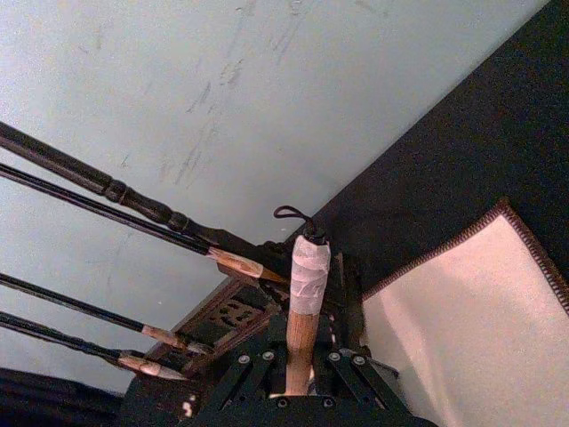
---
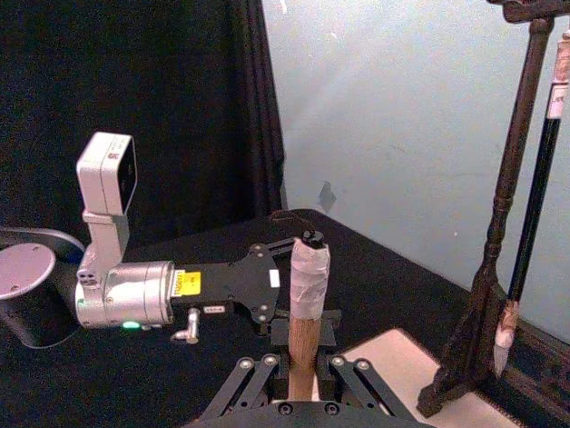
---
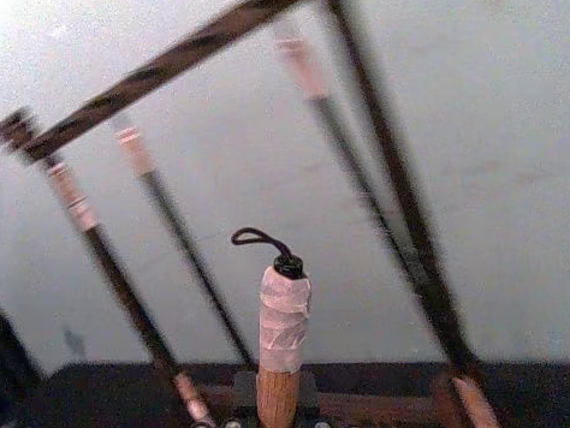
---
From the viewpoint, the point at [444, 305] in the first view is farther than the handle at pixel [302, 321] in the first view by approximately 7.6 cm.
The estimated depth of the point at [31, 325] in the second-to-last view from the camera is 29.2 cm.
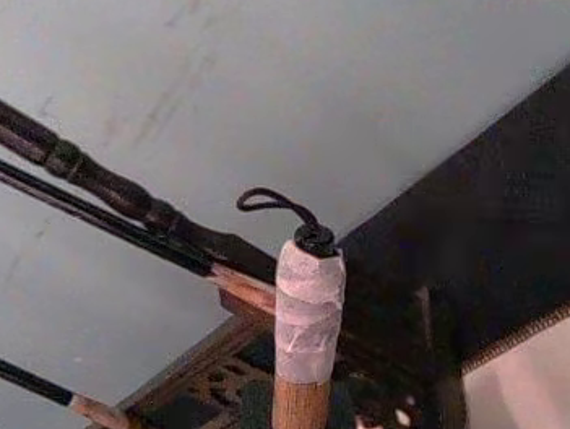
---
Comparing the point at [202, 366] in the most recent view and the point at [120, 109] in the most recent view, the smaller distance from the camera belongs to the point at [202, 366] in the most recent view.
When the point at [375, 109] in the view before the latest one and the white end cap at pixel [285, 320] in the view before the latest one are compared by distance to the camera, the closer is the white end cap at pixel [285, 320] in the view before the latest one.
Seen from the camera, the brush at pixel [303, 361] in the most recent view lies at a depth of 14.1 cm.
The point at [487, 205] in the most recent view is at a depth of 34.6 cm.
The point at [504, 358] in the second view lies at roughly 28.9 cm from the camera.
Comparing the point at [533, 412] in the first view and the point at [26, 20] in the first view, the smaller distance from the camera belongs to the point at [533, 412] in the first view.
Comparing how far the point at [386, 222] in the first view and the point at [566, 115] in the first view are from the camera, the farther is the point at [386, 222] in the first view.
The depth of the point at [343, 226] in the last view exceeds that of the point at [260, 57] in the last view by 9.1 cm.
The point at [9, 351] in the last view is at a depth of 63.1 cm.
